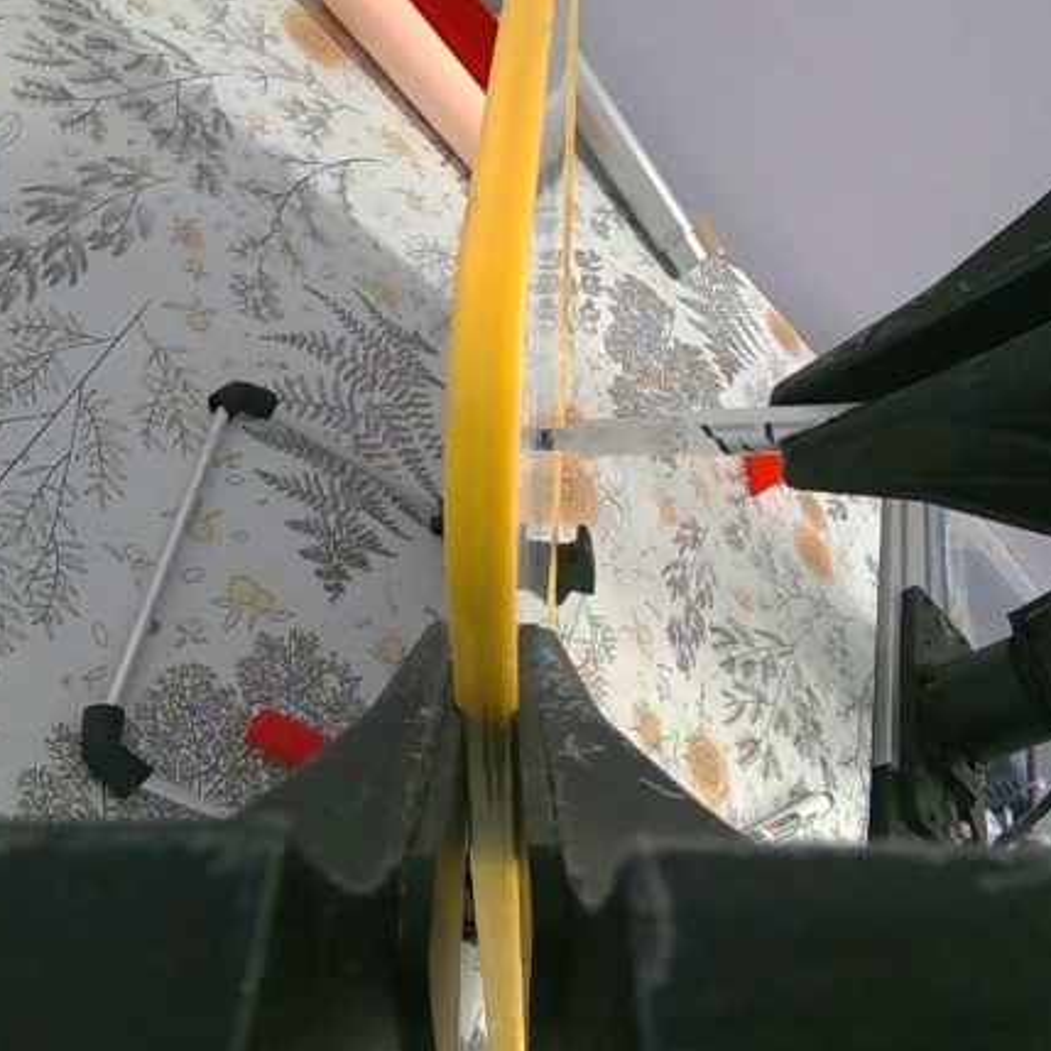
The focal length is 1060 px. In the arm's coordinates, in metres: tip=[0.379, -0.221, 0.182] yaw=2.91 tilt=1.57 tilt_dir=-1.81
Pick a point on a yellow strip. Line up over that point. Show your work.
Yellow strip: pixel (488, 329)
Spot straight below the gripper: (39, 950)
Error right in the picture ≈ -0.042 m (as if seen from straight overhead; perspective puts the point's pixel right of the landing spot)
Error up in the picture ≈ -0.010 m (as if seen from straight overhead; perspective puts the point's pixel above the landing spot)
Picture right, in the arm's axes = (cos(yaw), sin(yaw)) = (cos(2.91), sin(2.91)) = (-0.973, 0.230)
Picture up, in the arm's axes = (-sin(yaw), cos(yaw)) = (-0.230, -0.973)
Move = error right × picture right + error up × picture up = -0.042 × (-0.973, 0.230) + (-0.010) × (-0.230, -0.973) = (0.043, 0.000) m
Target = tip + move = (0.379, -0.221) + (0.043, 0.000) = (0.422, -0.221) m
Distance to move = √(0.043² + 0.000²) = 0.043 m
Lined up before the move (within 0.02 m)? 0.043 ≥ 0.02, so no
